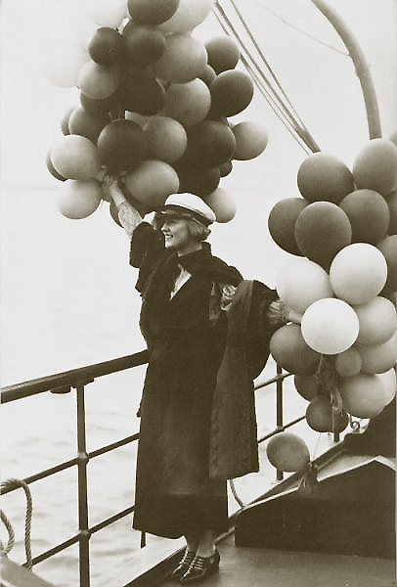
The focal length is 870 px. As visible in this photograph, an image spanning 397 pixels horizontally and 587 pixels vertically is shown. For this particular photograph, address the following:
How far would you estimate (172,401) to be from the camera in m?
2.62

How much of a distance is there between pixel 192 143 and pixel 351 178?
0.51 m

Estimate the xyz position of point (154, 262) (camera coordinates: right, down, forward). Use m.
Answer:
(-0.13, -0.09, 2.61)

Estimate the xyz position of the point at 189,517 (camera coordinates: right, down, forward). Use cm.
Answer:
(-3, 68, 264)

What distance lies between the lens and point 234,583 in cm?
269

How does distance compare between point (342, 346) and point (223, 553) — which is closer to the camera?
point (342, 346)

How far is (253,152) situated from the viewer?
2727 millimetres

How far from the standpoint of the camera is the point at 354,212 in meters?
2.35

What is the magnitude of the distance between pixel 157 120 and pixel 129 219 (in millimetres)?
301

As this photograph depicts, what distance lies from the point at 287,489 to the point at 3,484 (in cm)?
105

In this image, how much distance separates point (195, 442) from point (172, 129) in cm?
93

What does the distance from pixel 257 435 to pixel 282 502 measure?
0.96 ft

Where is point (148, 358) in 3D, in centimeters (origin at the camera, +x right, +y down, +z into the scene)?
(-15, 20, 265)

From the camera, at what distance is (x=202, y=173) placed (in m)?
2.68

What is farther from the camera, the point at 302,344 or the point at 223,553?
the point at 223,553

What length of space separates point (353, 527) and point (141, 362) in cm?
86

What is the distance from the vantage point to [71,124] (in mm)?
2533

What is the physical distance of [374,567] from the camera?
2.72 meters

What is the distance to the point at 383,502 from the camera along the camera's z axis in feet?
9.14

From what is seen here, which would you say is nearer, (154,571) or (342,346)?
(342,346)

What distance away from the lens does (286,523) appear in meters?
2.79
